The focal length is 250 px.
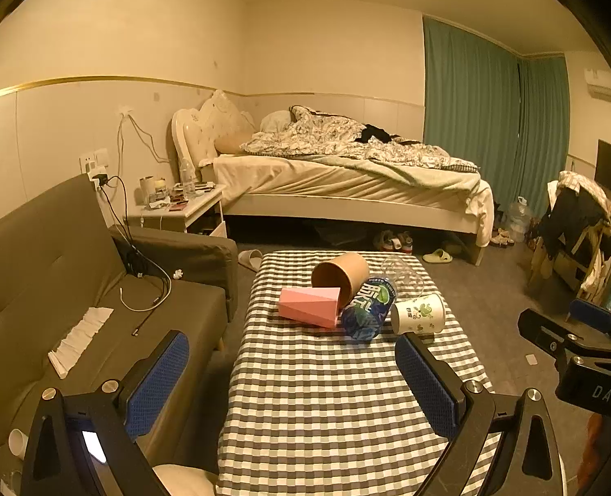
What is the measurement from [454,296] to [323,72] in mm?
2553

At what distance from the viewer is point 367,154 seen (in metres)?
1.440

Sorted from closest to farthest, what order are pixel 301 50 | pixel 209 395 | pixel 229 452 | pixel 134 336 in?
pixel 229 452
pixel 134 336
pixel 209 395
pixel 301 50

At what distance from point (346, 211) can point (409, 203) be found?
1.290 feet

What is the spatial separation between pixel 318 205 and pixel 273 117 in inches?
37.80

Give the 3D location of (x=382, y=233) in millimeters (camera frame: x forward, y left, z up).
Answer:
(1679, -531, 106)

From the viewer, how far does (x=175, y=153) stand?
139.2 cm

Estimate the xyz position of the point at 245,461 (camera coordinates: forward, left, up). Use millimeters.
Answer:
(202, 64, -240)

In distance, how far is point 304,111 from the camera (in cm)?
182.9

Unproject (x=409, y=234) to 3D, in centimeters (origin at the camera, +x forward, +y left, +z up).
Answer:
(165.0, -72.9, 9.9)

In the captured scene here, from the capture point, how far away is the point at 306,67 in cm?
229.6

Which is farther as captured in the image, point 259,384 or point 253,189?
point 253,189

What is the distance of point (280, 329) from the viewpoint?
1.308 ft

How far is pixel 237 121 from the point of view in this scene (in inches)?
83.53

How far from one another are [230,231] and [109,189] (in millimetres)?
1022

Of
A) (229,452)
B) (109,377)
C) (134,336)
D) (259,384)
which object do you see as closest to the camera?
(229,452)

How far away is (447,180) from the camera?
131.4 cm

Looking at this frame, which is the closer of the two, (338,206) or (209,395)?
(209,395)

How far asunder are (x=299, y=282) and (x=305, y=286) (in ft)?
0.060

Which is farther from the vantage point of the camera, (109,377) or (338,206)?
(338,206)

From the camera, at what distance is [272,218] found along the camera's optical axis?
6.266ft

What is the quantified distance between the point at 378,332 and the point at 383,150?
142.6 cm

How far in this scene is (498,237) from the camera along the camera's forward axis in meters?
1.866
